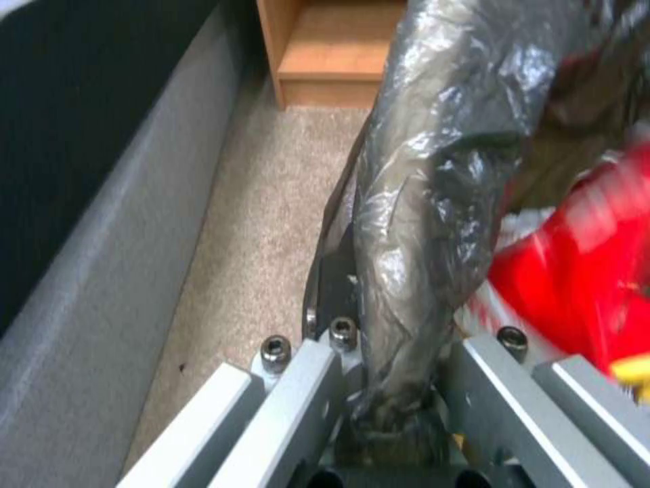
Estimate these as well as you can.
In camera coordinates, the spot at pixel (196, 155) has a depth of 21.1 in.
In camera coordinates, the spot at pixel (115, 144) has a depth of 14.2 in.
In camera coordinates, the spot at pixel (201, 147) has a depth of 21.6 in.
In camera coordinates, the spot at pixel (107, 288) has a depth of 14.3 in.
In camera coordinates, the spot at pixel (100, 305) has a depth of 14.0 in.
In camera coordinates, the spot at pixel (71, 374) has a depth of 12.8 in.
